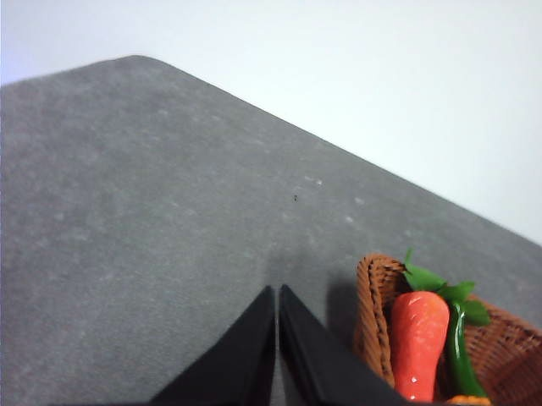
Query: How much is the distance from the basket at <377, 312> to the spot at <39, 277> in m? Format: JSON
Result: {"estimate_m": 0.224}
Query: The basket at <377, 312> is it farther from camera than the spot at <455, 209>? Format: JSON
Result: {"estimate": false}
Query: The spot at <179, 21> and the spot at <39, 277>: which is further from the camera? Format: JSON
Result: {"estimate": "spot at <179, 21>"}
